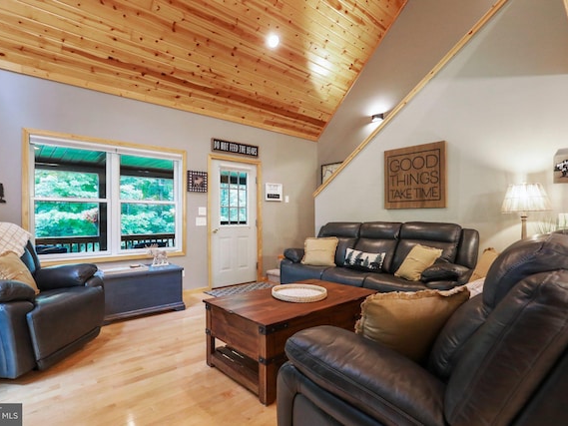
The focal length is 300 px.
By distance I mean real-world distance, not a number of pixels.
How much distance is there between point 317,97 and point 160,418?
5123mm

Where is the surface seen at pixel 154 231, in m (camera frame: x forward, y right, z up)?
(4.28, -1.86, -0.27)

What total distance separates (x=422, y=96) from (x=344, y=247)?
2127 mm

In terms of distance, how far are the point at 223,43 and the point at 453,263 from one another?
147 inches

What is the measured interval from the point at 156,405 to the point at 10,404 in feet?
2.85

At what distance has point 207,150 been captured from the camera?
4552mm

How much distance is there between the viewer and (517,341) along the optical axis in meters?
0.70

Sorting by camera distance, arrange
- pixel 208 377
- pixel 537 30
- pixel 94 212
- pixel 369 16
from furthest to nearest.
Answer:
pixel 369 16 > pixel 94 212 > pixel 537 30 > pixel 208 377

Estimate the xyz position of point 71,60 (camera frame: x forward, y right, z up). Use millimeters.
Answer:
(3246, -2338, 1677)

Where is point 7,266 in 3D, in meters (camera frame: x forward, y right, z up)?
(2.30, -2.17, -0.42)

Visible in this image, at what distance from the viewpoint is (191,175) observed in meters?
4.35

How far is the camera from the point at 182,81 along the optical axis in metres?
4.02

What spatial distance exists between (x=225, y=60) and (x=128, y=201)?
2.29 meters

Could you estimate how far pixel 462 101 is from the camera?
3.52 m

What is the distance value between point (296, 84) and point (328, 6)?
1.16 m

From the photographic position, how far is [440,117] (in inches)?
145

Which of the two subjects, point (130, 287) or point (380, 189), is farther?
point (380, 189)

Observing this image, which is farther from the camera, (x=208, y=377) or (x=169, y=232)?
(x=169, y=232)

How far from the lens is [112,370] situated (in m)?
2.15

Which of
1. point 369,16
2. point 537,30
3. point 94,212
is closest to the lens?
point 537,30

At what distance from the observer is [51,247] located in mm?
3476

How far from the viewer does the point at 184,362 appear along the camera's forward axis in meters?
2.29

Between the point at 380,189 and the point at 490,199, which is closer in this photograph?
the point at 490,199
